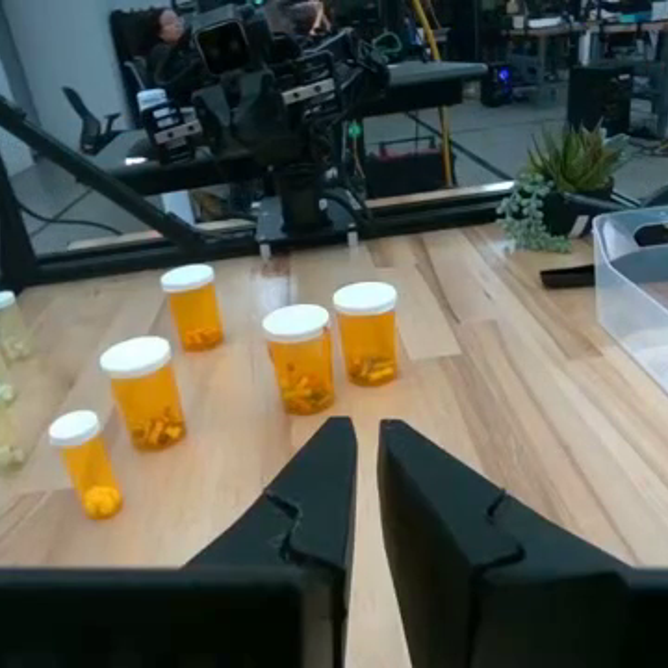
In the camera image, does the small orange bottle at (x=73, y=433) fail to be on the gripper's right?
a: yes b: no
a
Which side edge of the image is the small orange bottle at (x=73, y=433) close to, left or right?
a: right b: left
b
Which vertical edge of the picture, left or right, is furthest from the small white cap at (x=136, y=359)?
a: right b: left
a
